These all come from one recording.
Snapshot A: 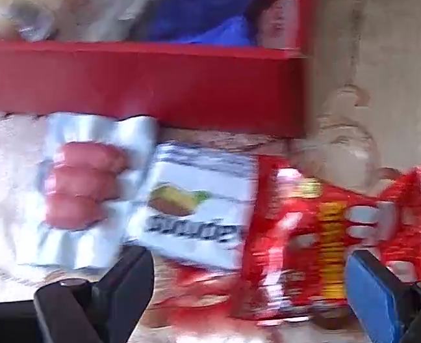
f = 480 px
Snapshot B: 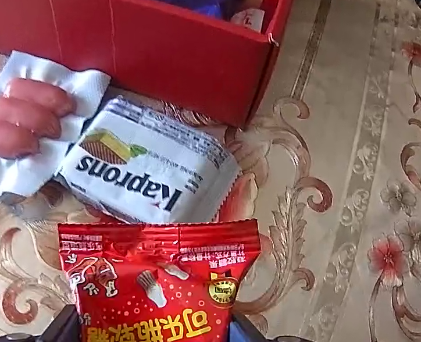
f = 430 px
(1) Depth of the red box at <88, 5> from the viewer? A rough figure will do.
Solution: Approx. 0.20 m
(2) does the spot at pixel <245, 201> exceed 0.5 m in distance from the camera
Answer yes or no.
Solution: No
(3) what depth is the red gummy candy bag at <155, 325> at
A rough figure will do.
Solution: Approx. 0.13 m
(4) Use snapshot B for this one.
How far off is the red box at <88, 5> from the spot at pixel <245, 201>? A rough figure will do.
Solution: Approx. 0.13 m
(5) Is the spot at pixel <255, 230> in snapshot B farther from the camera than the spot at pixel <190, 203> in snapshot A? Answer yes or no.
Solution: No
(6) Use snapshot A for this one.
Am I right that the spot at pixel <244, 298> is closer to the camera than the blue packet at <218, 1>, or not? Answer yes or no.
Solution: Yes
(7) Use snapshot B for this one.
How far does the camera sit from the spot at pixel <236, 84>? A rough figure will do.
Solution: Approx. 0.21 m
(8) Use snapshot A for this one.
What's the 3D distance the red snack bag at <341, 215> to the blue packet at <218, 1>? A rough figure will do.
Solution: Approx. 0.14 m
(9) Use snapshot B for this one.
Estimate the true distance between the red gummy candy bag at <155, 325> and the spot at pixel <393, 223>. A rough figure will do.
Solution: Approx. 0.16 m
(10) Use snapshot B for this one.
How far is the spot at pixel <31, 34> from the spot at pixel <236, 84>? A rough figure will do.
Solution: Approx. 0.12 m
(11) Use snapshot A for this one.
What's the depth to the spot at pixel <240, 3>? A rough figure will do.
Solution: Approx. 0.26 m
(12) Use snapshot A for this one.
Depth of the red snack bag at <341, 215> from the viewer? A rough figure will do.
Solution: Approx. 0.21 m
